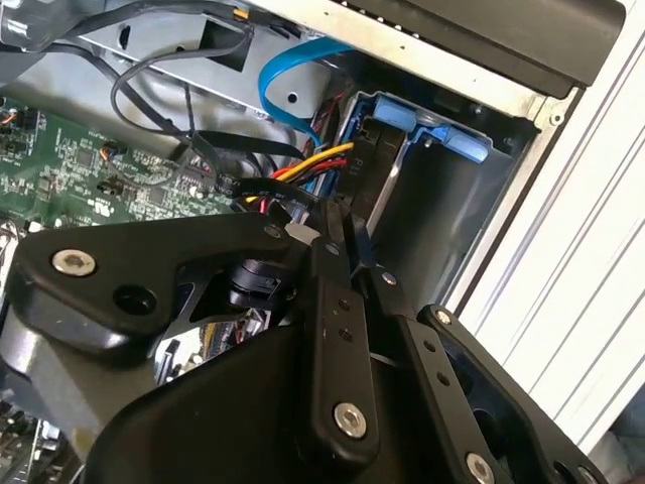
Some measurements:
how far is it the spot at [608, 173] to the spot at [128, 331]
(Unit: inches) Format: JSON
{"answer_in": 14.9}

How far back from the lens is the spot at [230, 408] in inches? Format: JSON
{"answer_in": 2.5}

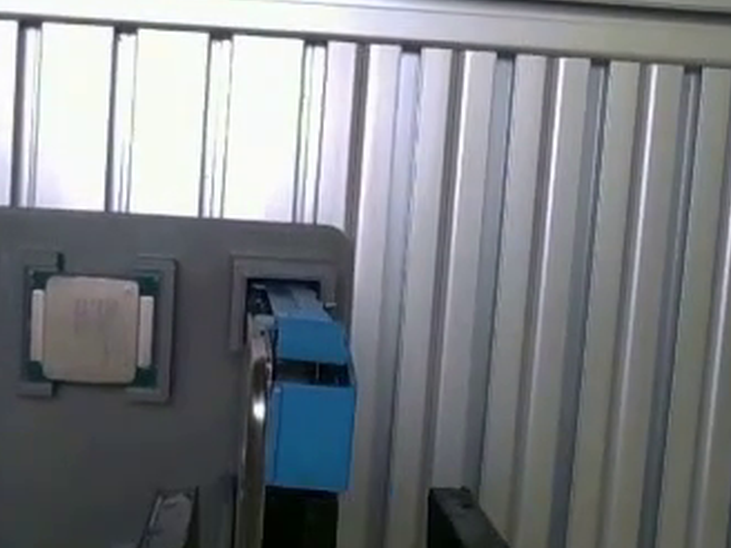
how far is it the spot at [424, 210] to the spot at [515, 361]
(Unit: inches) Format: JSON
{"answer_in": 3.0}

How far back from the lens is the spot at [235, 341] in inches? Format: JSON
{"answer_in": 14.0}

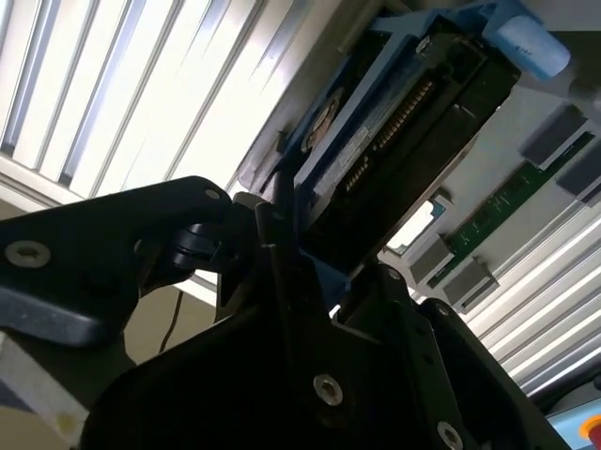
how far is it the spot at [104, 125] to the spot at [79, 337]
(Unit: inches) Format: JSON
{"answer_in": 8.7}

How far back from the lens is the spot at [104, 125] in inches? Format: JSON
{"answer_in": 9.7}

